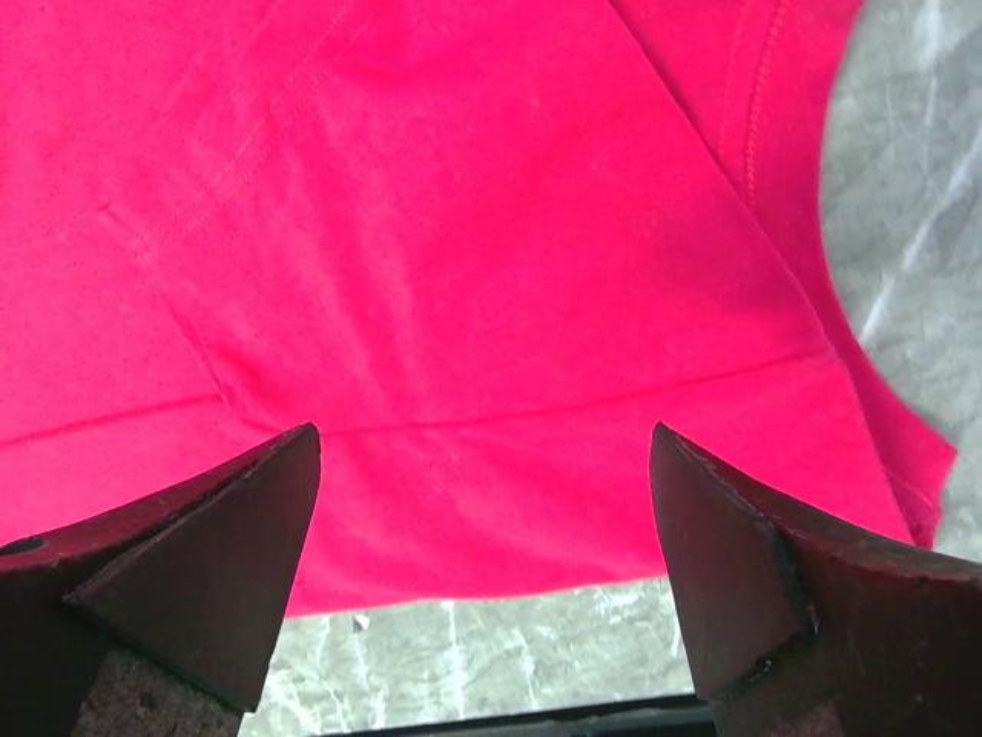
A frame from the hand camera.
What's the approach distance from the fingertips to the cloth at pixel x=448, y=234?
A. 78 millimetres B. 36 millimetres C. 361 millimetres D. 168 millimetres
A
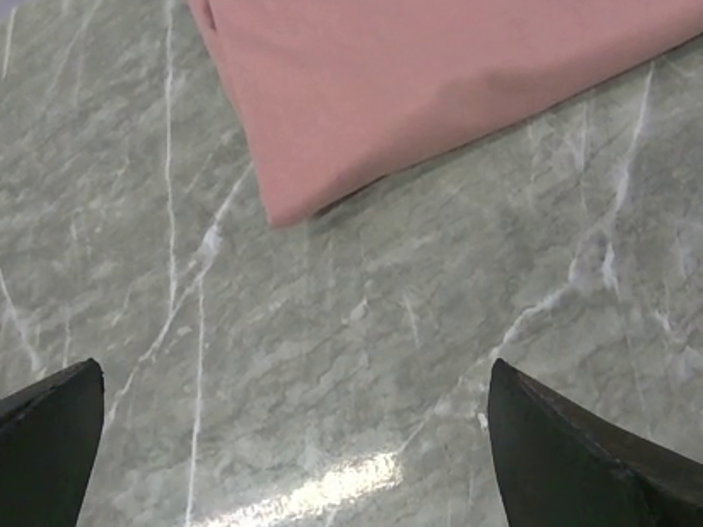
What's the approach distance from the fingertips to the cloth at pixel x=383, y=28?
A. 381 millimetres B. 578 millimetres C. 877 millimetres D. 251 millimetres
D
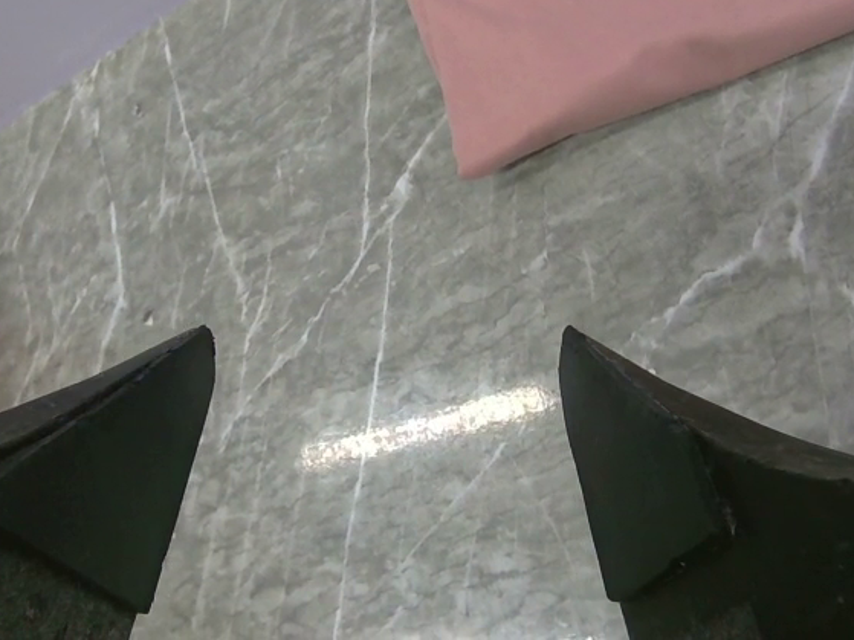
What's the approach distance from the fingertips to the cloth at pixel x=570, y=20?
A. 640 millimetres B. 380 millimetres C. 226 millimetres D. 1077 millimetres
C
